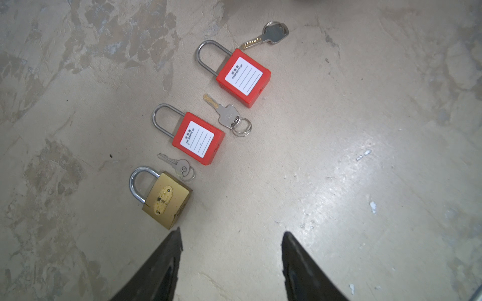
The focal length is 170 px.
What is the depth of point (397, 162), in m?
0.169
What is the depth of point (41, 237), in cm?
22.8
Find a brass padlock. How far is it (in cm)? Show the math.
Pixel: (164, 203)
Edge pixels: (144, 210), (170, 174)
Size in pixels = √((170 - 144)² + (210 - 174)²) = 44 px
True size ≈ 4.8 cm
Depth = focal length · true size / size in pixels = 170 · 4.8 / 44 = 18.5 cm
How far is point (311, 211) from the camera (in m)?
0.179
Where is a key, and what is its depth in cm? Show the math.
Pixel: (230, 117)
Edge pixels: (205, 94), (247, 134)
Size in pixels = √((247 - 205)² + (134 - 94)²) = 58 px
True size ≈ 6.7 cm
Depth = focal length · true size / size in pixels = 170 · 6.7 / 58 = 19.6 cm
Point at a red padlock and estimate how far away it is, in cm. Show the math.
Pixel: (243, 77)
Edge pixels: (219, 84), (242, 52)
Size in pixels = √((242 - 219)² + (84 - 52)²) = 39 px
True size ≈ 3.9 cm
Depth = focal length · true size / size in pixels = 170 · 3.9 / 39 = 17.0 cm
